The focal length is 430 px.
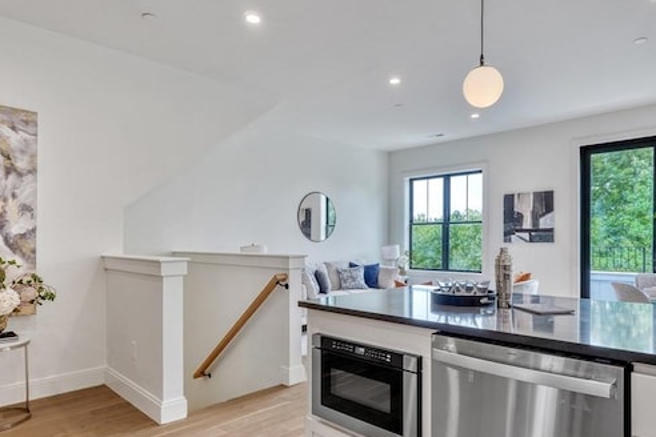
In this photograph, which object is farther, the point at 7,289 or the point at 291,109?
the point at 291,109

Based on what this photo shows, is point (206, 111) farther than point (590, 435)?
Yes

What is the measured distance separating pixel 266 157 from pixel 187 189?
4.53 feet

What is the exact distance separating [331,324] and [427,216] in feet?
19.3

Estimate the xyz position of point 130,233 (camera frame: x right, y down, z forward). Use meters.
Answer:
(-2.00, 0.16, 4.58)

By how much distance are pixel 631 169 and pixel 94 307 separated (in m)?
6.23

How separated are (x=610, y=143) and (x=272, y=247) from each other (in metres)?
4.80

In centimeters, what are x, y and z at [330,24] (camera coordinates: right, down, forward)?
(3, -147, 336)

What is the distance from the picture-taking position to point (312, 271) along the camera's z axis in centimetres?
638

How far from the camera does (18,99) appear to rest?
11.6 feet

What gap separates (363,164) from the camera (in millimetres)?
7767

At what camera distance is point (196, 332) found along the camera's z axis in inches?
179

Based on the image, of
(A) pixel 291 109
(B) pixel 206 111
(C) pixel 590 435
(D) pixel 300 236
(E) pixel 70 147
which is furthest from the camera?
(D) pixel 300 236

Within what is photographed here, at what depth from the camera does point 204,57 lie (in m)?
4.03

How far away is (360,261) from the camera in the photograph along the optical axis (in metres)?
7.46

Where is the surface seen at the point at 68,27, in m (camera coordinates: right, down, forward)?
(-1.98, -1.47, 3.57)

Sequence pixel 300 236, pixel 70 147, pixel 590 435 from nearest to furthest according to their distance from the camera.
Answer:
pixel 590 435
pixel 70 147
pixel 300 236

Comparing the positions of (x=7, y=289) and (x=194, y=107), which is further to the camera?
(x=194, y=107)

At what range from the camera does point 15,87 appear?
354cm

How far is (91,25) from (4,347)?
240 cm

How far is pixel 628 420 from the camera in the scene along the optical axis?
1.15 metres

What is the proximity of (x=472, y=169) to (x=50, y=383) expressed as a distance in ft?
19.8

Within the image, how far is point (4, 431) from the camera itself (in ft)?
9.81
